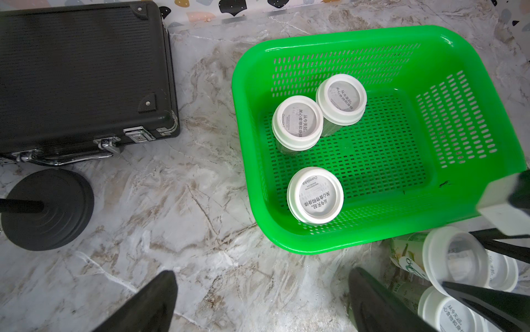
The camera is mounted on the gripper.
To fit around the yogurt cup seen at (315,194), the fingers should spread 7.2 centimetres.
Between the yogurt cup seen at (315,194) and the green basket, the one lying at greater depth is the green basket.
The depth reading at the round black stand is 26.3 centimetres.
